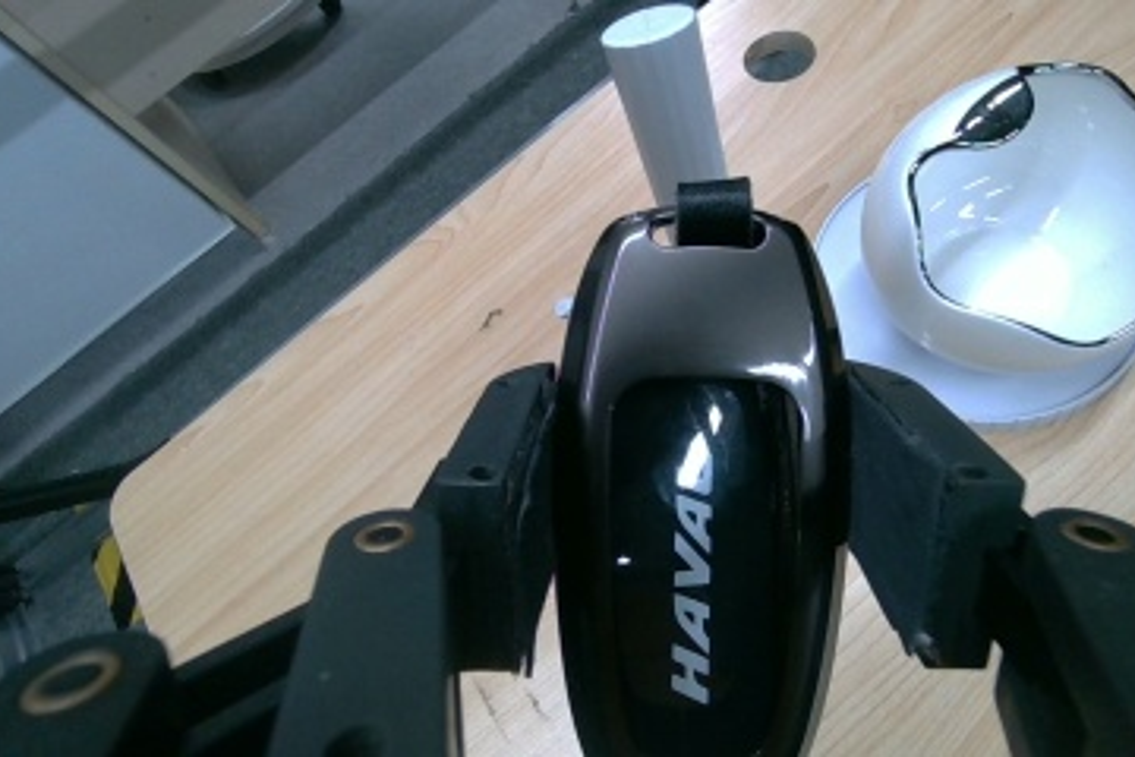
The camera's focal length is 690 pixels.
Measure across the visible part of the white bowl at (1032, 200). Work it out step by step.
Physical size ≈ 12.9 cm
Opposite edges: (1032, 67), (1032, 370)
Size in pixels = 370 − 67 = 303 px
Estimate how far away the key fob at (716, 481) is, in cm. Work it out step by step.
Physical size ≈ 4.0 cm
Opposite edges: (556, 481), (843, 481)
Size in pixels = 843 − 556 = 287 px
Depth = focal length × physical size ÷ size in pixels = 690 × 4.0 ÷ 287 = 9.6 cm
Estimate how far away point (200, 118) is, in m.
1.611
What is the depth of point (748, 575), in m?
0.092
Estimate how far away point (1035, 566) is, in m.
0.065
